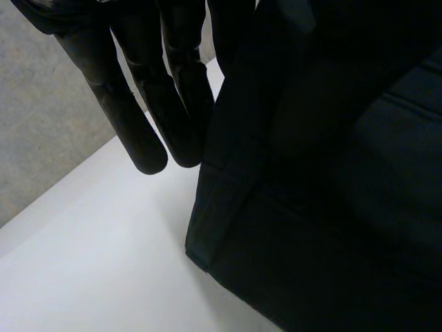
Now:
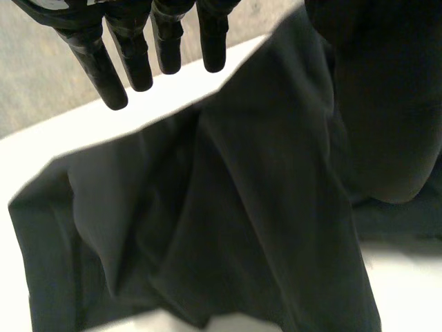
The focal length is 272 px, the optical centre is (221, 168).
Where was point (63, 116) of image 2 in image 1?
[69, 177]
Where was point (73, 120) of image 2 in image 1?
[84, 177]
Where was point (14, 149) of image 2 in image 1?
[15, 242]
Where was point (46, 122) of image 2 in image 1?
[49, 192]
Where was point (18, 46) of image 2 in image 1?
out of view
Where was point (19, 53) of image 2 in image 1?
out of view
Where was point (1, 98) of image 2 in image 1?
out of view
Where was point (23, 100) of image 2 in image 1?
[11, 173]
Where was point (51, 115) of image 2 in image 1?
[53, 180]
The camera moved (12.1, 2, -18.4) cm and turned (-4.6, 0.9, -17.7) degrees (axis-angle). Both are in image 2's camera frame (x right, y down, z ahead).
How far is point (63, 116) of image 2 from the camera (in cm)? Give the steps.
Same point in image 1: (69, 177)
Lens distortion: small
Without the rotation = (69, 177) rotated by (4.6, -0.9, 17.7) degrees = (70, 107)
Parallax in y = 107 - 116 = -9 px, too small to triangulate
Depth ≈ 68.3 cm
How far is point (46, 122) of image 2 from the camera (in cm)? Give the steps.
Same point in image 1: (49, 192)
Lens distortion: small
Without the rotation = (49, 192) rotated by (4.6, -0.9, 17.7) degrees = (47, 116)
Parallax in y = 116 - 122 = -6 px, too small to triangulate
Depth ≈ 68.2 cm
